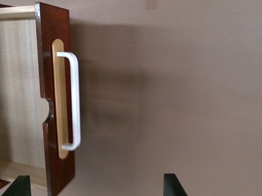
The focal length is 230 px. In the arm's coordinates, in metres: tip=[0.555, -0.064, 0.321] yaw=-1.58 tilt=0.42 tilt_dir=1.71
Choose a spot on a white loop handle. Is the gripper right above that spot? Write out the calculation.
White loop handle: pixel (74, 101)
Spot straight below the gripper: (170, 88)
Gap right in the image ≈ -0.131 m
Gap up in the image ≈ -0.005 m
Image right, in the arm's axes = (cos(yaw), sin(yaw)) = (cos(-1.58), sin(-1.58)) = (-0.009, -1.000)
Image up, in the arm's axes = (-sin(yaw), cos(yaw)) = (1.000, -0.009)
Move = gap right * image right + gap up * image up = -0.131 * (-0.009, -1.000) + (-0.005) * (1.000, -0.009) = (-0.004, 0.131) m
New position = tip + move = (0.555, -0.064) + (-0.004, 0.131) = (0.551, 0.067) m
Length of the move = sqrt((-0.004)^2 + 0.131^2) = 0.131 m
Lined up (within 0.02 m)? 0.131 >= 0.02, so no
